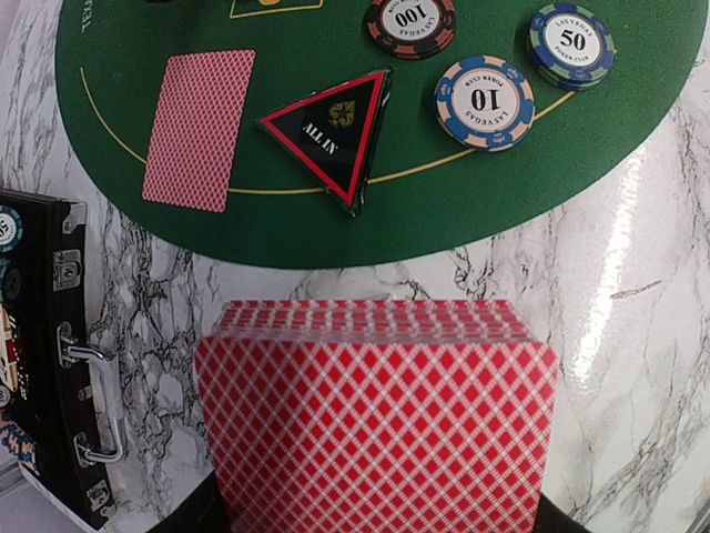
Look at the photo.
1. How far forward of the tool tip is the red-black triangle marker, along the tool axis, in m? Round it.
0.10 meters
2. Where is the red-backed card seen at (x=205, y=86) left-right relative to the gripper fingers, and how far, in m? Round it.
0.09 meters to the left
3. From the wrist camera view, is the red-black triangle marker on the gripper's left side? True or false?
true
4. what's the forward distance to the red-backed card seen at (x=205, y=86) from the fingertips along the gripper's pointing direction
I need it in m. Round it.
0.14 meters
5. How far is the red-black triangle marker displaced vertically from the end effector's aim, in the end effector frame, in m? Round it.
0.08 meters up
